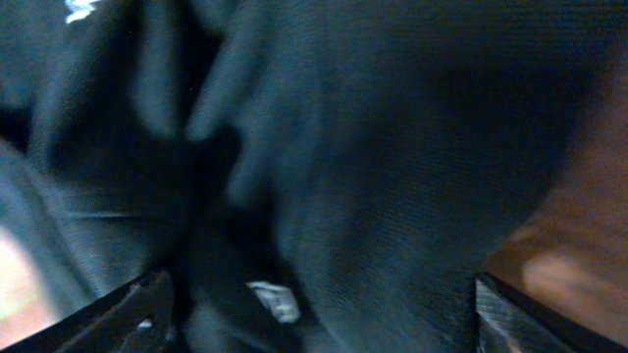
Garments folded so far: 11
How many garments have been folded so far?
11 garments
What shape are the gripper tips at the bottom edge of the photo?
The parts in view look rounded at their ends.
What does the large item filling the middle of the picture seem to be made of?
Soft woven or knit fabric
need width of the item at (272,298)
About 10mm.
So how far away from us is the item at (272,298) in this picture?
About 109mm.
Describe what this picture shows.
A close-up of crumpled dark blue-green cloth, with dark gripper tips at the bottom edge and a blurry brown surface at the right.
